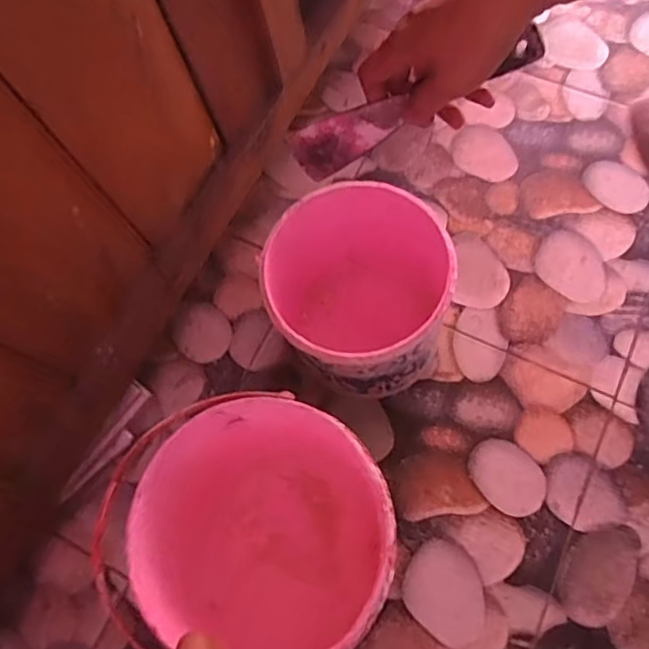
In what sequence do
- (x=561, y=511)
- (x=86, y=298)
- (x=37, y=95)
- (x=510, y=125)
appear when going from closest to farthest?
(x=37, y=95), (x=86, y=298), (x=561, y=511), (x=510, y=125)

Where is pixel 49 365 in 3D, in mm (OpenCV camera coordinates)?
(-233, 33, 526)

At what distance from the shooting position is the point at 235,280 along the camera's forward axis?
2.493ft

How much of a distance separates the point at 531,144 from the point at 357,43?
300 millimetres

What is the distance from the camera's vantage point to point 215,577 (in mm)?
558

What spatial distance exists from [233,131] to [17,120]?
259 millimetres

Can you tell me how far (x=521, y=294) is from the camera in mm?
701

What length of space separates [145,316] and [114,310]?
49mm

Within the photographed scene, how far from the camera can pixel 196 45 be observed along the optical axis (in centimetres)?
52.2

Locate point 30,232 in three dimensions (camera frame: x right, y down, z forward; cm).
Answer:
(-21.5, -7.0, 44.9)

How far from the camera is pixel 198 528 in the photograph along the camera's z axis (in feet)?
1.862

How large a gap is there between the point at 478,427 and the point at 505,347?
98 mm

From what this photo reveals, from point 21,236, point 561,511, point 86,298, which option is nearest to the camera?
point 21,236

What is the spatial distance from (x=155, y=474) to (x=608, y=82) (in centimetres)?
77.2

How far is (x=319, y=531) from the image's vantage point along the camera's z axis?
0.574m

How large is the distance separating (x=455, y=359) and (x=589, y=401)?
15.6 cm

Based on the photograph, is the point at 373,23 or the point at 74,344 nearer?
the point at 74,344

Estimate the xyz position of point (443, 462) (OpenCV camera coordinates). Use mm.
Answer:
(132, 150, 654)

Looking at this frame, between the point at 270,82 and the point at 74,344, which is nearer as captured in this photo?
the point at 74,344

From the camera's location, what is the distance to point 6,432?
0.506m

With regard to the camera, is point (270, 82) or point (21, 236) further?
point (270, 82)

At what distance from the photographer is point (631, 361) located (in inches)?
25.91

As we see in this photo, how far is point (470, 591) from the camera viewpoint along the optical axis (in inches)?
24.22
